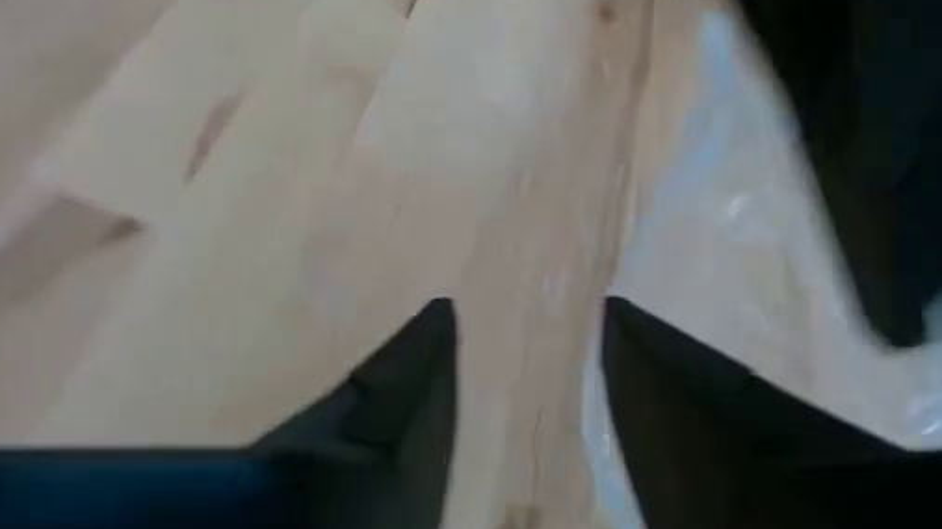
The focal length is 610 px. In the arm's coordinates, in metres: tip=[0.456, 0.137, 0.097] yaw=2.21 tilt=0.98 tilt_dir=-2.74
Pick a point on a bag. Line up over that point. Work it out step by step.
Bag: at (755, 271)
Going straight down, the gripper lands at: (396, 455)
Error right in the picture: about 0.170 m
Error up in the picture: about 0.099 m
Picture right, in the arm's axes = (cos(yaw), sin(yaw)) = (cos(2.21), sin(2.21)) = (-0.597, 0.803)
Picture up, in the arm's axes = (-sin(yaw), cos(yaw)) = (-0.803, -0.597)
Move = error right * picture right + error up * picture up = 0.170 * (-0.597, 0.803) + 0.099 * (-0.803, -0.597) = (-0.181, 0.077) m
Goal = tip + move = (0.456, 0.137) + (-0.181, 0.077) = (0.275, 0.214) m
Distance to move = sqrt((-0.181)^2 + 0.077^2) = 0.197 m
Already lined up (within 0.02 m)? 0.197 >= 0.02, so no
